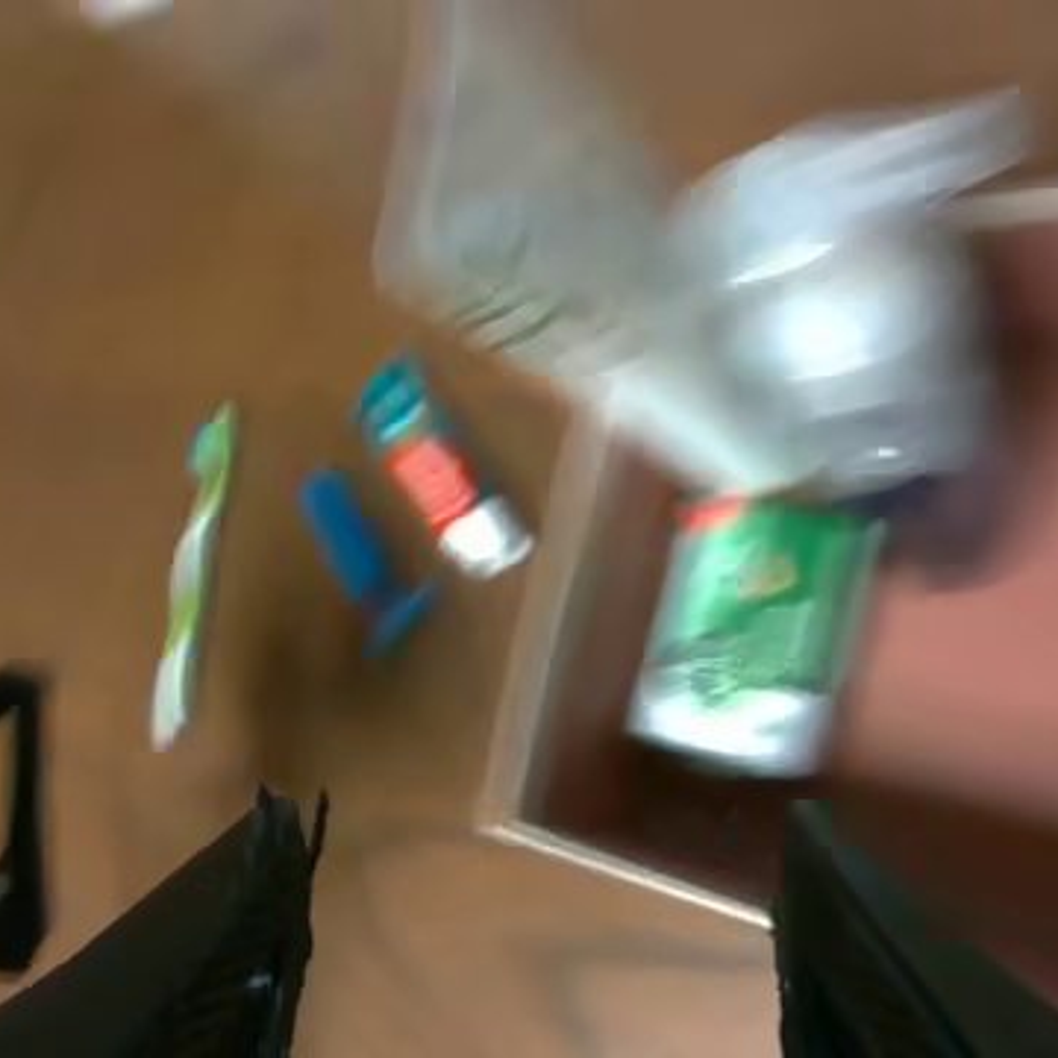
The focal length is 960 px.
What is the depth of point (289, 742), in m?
0.45
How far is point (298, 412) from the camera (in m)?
0.52
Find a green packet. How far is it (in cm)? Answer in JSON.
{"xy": [765, 636], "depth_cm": 30.6}
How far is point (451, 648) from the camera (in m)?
0.41
